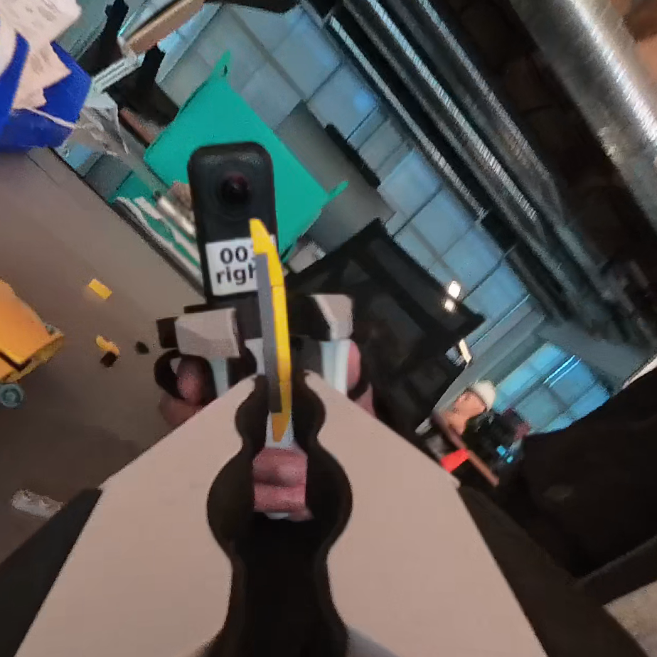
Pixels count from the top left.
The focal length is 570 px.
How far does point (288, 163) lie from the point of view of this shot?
143.2 centimetres

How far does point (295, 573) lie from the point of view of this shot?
29.4 centimetres

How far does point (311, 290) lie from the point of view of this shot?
155.0 centimetres

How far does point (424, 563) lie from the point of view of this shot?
7.7 centimetres

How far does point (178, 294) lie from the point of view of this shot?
68.0 centimetres

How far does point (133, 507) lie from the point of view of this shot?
8.5 centimetres

